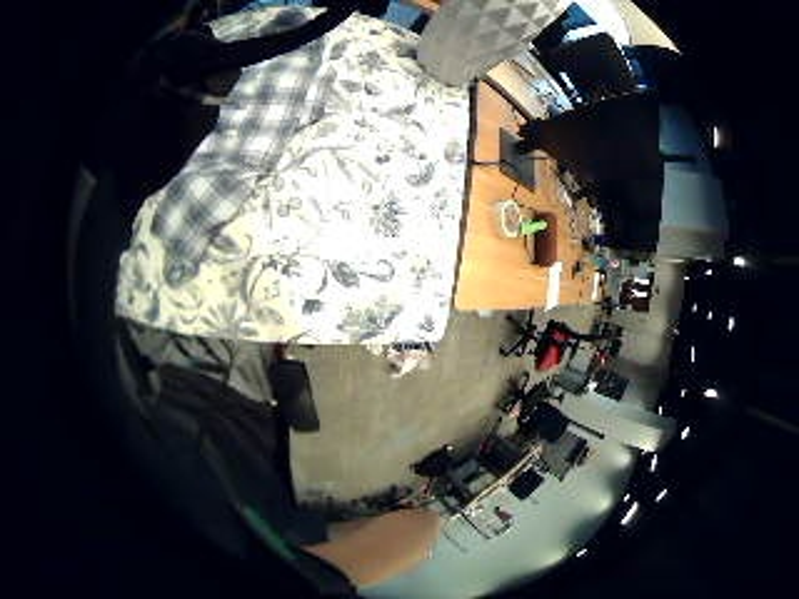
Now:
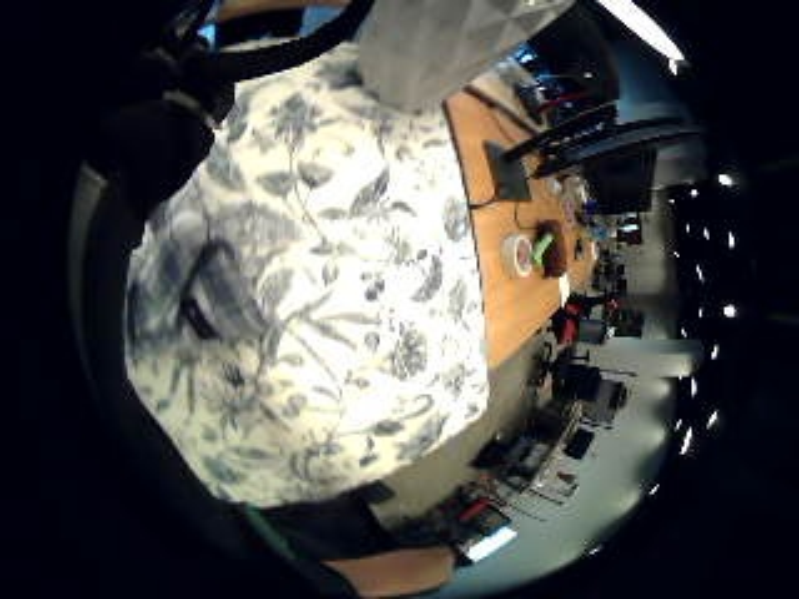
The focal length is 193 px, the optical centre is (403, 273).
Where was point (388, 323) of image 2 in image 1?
[382, 182]
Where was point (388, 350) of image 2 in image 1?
[374, 201]
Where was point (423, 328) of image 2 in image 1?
[406, 203]
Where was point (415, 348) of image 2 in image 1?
[395, 214]
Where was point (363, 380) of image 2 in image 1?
[347, 213]
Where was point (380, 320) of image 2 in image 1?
[378, 179]
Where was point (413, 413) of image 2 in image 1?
[372, 274]
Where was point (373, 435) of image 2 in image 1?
[330, 273]
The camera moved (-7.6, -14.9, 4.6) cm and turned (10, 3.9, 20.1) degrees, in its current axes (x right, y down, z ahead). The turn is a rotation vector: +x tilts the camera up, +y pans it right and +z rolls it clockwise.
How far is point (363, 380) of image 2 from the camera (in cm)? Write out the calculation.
Match in image 1: (347, 213)
Lens distortion: too large to triangulate
Estimated depth ≈ 23.6 cm
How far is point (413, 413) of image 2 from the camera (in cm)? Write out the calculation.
Match in image 1: (372, 274)
Lens distortion: too large to triangulate
Estimated depth ≈ 25.8 cm
